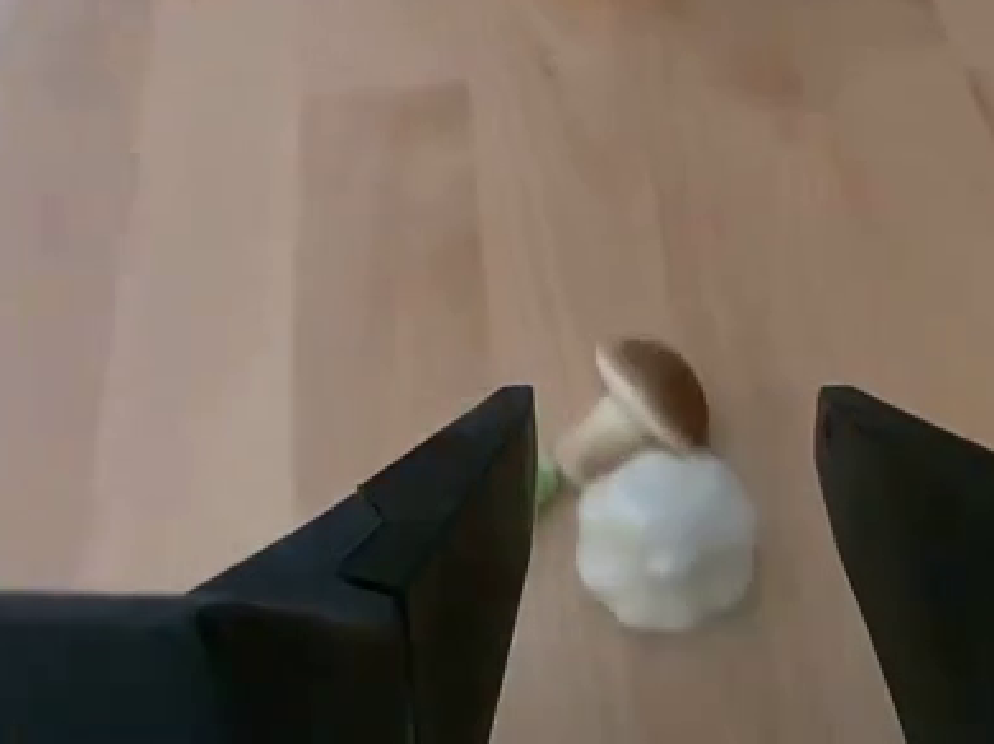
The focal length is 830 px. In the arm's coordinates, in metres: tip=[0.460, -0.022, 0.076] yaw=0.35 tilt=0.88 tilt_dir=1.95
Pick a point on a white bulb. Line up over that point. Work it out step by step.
White bulb: pixel (663, 513)
Going straight down, the gripper lands at: (670, 532)
Offset right in the picture ≈ -0.001 m
Offset up in the picture ≈ 0.004 m
Picture right, in the arm's axes = (cos(yaw), sin(yaw)) = (cos(0.35), sin(0.35)) = (0.939, 0.343)
Picture up, in the arm's axes = (-sin(yaw), cos(yaw)) = (-0.343, 0.939)
Move = offset right × picture right + offset up × picture up = -0.001 × (0.939, 0.343) + 0.004 × (-0.343, 0.939) = (-0.002, 0.003) m
New position = tip + move = (0.460, -0.022) + (-0.002, 0.003) = (0.458, -0.019) m
Distance to move = √((-0.002)² + 0.003²) = 0.004 m
Lined up before moving (within 0.02 m)? 0.004 < 0.02, so yes
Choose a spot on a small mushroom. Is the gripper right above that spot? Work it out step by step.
Small mushroom: pixel (653, 414)
Going straight down, the gripper lands at: (670, 532)
Offset right in the picture ≈ -0.002 m
Offset up in the picture ≈ 0.024 m
Picture right, in the arm's axes = (cos(yaw), sin(yaw)) = (cos(0.35), sin(0.35)) = (0.939, 0.343)
Picture up, in the arm's axes = (-sin(yaw), cos(yaw)) = (-0.343, 0.939)
Move = offset right × picture right + offset up × picture up = -0.002 × (0.939, 0.343) + 0.024 × (-0.343, 0.939) = (-0.010, 0.022) m
New position = tip + move = (0.460, -0.022) + (-0.010, 0.022) = (0.450, 0.000) m
Distance to move = √((-0.010)² + 0.022²) = 0.024 m
Lined up (within 0.02 m)? 0.024 ≥ 0.02, so no
